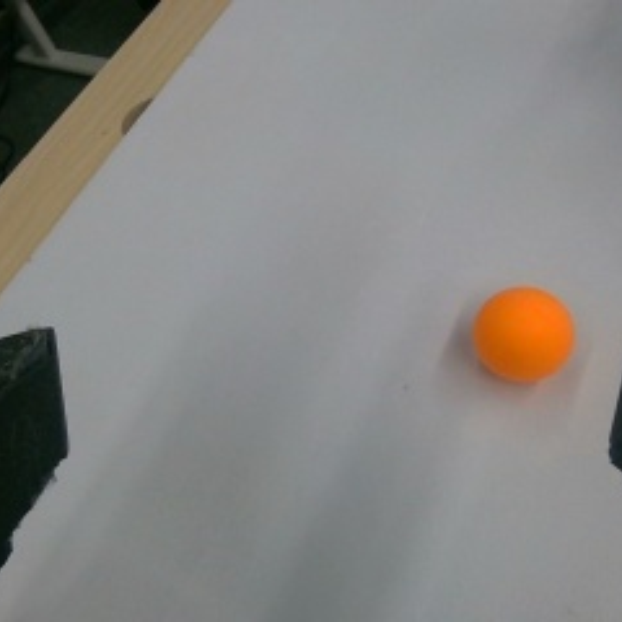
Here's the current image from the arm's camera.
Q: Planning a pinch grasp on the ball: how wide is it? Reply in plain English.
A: Edge to edge, the ball spans 0.041 metres.
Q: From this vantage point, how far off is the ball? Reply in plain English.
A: Seen from the camera, the ball lies at a depth of 0.225 metres.
